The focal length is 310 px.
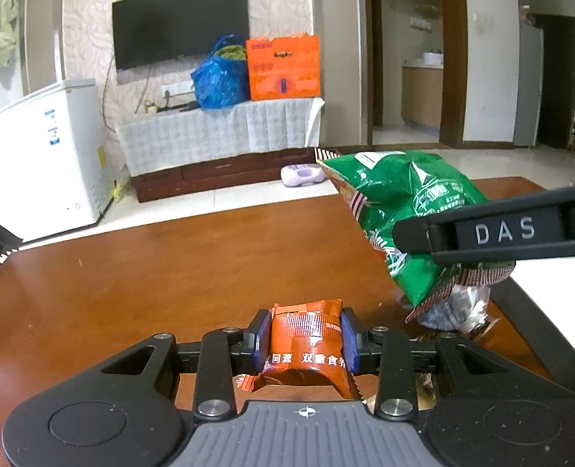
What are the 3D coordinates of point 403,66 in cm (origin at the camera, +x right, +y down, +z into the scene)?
(147.9, -219.1, 336.0)

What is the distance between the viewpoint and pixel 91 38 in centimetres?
167.8

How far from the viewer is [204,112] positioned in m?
1.794

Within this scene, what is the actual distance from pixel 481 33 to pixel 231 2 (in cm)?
239.1

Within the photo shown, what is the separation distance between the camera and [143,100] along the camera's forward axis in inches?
81.40

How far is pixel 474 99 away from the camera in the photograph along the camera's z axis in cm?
250.1

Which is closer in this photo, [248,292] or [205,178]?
[248,292]

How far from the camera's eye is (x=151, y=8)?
1.648 meters

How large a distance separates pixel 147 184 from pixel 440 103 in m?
3.077

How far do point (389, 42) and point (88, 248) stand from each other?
3.984 meters

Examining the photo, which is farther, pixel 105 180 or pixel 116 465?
pixel 105 180

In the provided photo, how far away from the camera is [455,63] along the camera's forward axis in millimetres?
2392

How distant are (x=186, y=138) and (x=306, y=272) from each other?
68.54 inches

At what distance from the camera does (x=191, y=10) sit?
1736 mm

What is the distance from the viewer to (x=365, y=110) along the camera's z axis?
7.961 ft

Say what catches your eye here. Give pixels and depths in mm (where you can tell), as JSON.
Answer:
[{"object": "glossy reddish-brown wooden table", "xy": [134, 272], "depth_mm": 425}, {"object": "small orange foil snack packet", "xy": [306, 341]}, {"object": "crumpled clear wrapper", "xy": [453, 310]}]

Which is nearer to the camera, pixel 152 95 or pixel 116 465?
pixel 116 465

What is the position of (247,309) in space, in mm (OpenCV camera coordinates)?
(-47, 89, 350)
